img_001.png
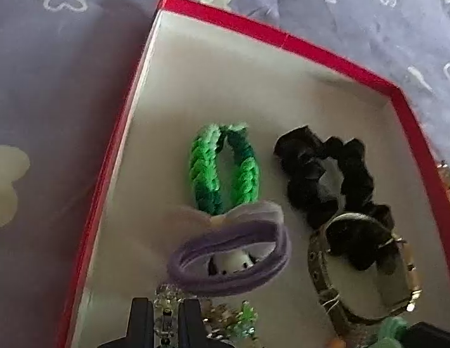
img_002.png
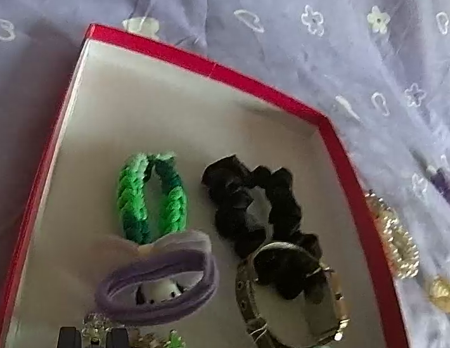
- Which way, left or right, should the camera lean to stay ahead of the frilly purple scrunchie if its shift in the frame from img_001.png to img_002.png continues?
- left
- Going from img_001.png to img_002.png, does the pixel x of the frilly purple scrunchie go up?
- no
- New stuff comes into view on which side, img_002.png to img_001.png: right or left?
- left
